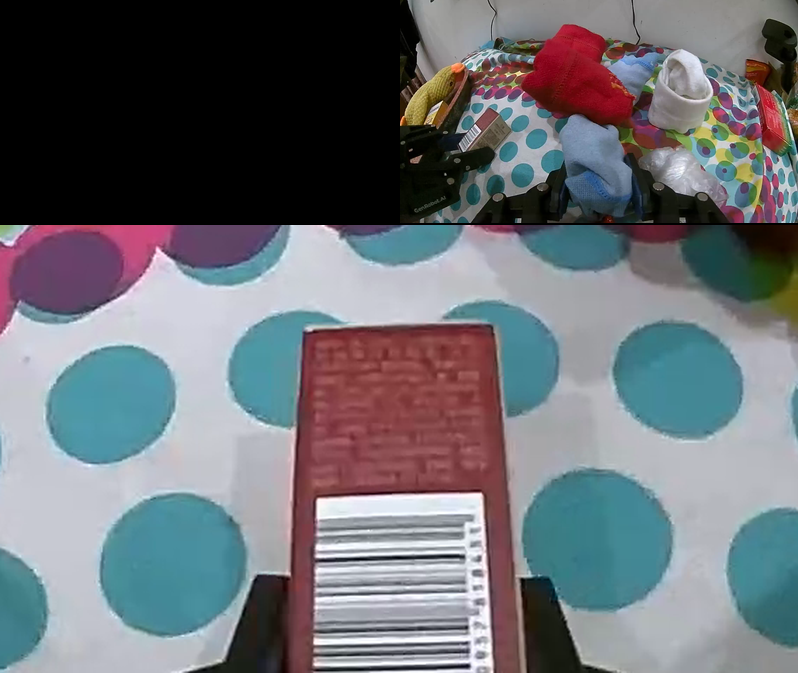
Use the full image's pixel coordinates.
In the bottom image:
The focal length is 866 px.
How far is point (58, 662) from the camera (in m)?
0.122
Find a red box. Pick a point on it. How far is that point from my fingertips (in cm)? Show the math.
Where the fingertips would meet: pixel (397, 596), depth ≈ 13.1 cm
Red box: pixel (399, 524), depth ≈ 10.5 cm
Ahead = object depth − fingertip depth = 10.5 − 13.1 = -2.6 cm
Right of the fingertips ≈ 0.0 cm
Down from the fingertips ≈ -1.6 cm
Total distance = √(ahead² + right² + down²) = √((-2.6)² + 0.0² + (-1.6)²) = 3.1 cm
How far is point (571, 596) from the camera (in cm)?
12.9
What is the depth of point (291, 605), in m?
0.100
